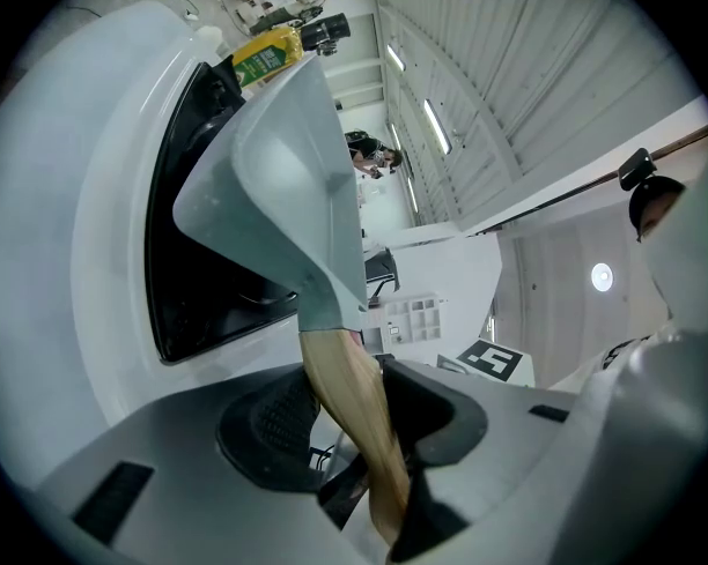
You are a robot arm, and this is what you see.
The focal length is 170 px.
farther target (the point at column 510, row 265, the point at column 415, row 310)	point at column 510, row 265
the point at column 458, row 303 depth estimate (cm)	373
estimated depth of the point at column 427, row 312 (cm)	378
range to the point at column 430, row 336 (cm)	381
the point at column 488, row 186 range from camera (cm)	202
depth at the point at column 434, row 355 (cm)	388
